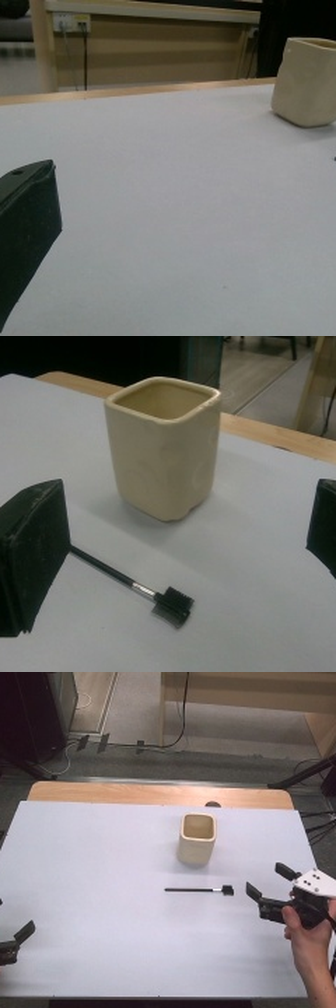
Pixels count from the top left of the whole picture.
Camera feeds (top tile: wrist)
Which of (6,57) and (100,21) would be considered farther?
(6,57)

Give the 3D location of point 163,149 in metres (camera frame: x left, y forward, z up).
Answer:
(0.005, 0.336, 0.021)

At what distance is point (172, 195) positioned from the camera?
26.7 cm

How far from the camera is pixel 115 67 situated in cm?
167.3

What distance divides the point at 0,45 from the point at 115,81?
285.1cm

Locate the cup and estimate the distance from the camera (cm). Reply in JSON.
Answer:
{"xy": [315, 81], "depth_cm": 38.6}

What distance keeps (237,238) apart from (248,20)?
74.35 inches

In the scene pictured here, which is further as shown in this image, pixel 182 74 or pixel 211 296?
pixel 182 74

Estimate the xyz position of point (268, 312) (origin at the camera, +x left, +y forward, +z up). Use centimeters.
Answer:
(-5.9, 17.7, -8.6)

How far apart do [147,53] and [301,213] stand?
1.62 metres

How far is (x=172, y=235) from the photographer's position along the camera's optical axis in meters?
0.23

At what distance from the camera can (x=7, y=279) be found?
0.07m

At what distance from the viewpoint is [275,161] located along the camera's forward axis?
13.18 inches

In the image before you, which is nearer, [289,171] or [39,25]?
[289,171]

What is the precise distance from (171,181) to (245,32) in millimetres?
1872

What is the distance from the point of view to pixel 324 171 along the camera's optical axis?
1.062 feet

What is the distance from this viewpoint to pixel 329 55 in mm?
366

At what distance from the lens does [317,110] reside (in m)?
0.41
